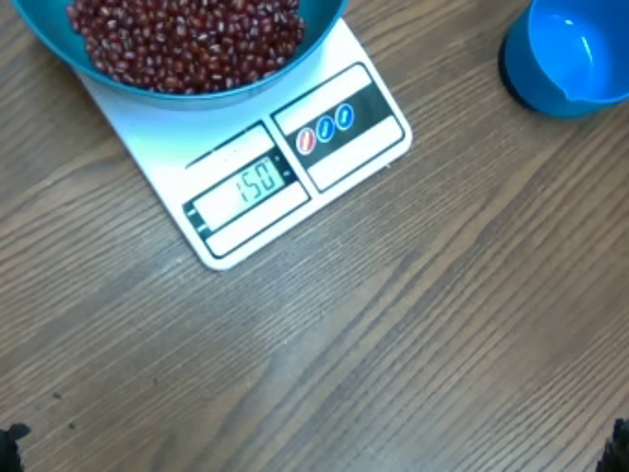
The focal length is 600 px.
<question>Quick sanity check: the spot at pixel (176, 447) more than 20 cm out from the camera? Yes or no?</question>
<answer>Yes</answer>
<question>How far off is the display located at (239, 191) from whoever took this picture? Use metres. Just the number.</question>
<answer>0.355</answer>
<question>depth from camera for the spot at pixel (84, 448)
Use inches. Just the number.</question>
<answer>13.3</answer>
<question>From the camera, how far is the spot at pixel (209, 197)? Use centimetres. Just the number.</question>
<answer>35.1</answer>
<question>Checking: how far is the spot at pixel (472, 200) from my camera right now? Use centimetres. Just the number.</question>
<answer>39.5</answer>
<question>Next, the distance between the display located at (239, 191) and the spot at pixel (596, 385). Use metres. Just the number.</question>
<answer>0.265</answer>
